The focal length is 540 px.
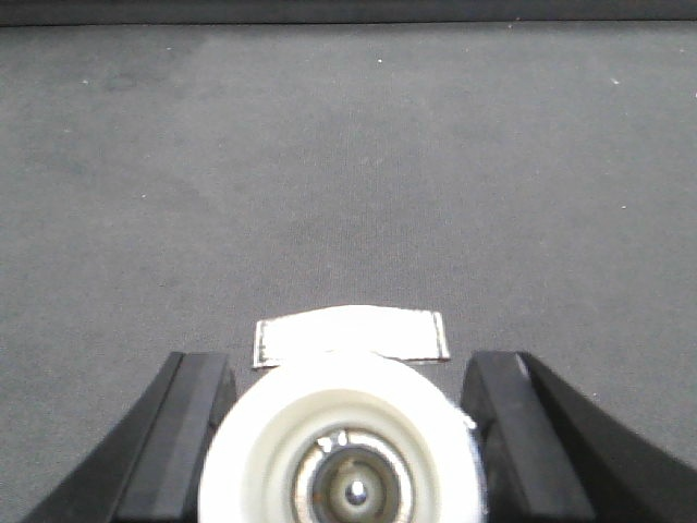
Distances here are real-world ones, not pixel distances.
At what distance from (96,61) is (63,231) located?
34.1 cm

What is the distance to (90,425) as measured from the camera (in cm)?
37.4

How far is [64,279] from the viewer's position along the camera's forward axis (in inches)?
18.75

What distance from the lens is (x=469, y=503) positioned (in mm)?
86

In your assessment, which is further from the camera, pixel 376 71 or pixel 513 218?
pixel 376 71

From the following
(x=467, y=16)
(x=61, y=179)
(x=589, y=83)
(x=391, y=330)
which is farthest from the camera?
(x=467, y=16)

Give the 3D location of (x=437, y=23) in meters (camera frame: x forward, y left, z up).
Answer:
(0.798, -0.132, 0.325)

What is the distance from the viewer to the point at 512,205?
52.6 cm

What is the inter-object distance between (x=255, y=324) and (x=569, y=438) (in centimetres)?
36.9

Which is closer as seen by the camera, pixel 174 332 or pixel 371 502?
pixel 371 502

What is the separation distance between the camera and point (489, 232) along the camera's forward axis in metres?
0.501

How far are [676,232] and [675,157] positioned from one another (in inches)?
4.67

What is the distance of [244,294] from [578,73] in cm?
52.3

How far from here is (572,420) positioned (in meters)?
0.086

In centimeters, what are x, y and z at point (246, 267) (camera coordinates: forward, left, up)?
(48.0, 9.0, -2.1)

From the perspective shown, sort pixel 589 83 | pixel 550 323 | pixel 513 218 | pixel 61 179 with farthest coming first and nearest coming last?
pixel 589 83, pixel 61 179, pixel 513 218, pixel 550 323

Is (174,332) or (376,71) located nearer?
(174,332)

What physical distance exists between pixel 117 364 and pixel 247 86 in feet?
1.360

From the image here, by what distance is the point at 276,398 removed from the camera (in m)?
0.097

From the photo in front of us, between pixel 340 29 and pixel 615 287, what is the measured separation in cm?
54.5

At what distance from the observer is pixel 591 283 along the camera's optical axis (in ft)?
1.484

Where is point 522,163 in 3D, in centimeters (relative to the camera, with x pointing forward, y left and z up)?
(56.9, -18.3, 8.4)

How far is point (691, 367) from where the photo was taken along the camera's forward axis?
0.379 m
